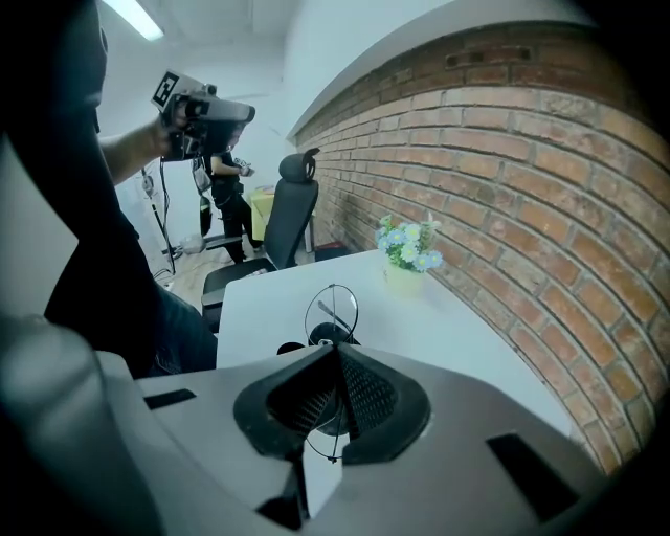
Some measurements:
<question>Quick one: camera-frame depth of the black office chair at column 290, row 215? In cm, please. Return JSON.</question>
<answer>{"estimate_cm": 74}</answer>
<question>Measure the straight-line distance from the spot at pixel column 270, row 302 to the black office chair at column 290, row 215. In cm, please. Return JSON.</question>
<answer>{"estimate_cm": 51}</answer>
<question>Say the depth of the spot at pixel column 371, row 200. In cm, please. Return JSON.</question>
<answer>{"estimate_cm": 69}</answer>
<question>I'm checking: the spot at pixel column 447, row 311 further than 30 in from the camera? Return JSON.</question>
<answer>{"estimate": false}</answer>
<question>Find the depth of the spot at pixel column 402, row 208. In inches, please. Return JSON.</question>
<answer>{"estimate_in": 21}</answer>
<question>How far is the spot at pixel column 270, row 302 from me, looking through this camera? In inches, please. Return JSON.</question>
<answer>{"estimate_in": 14}</answer>
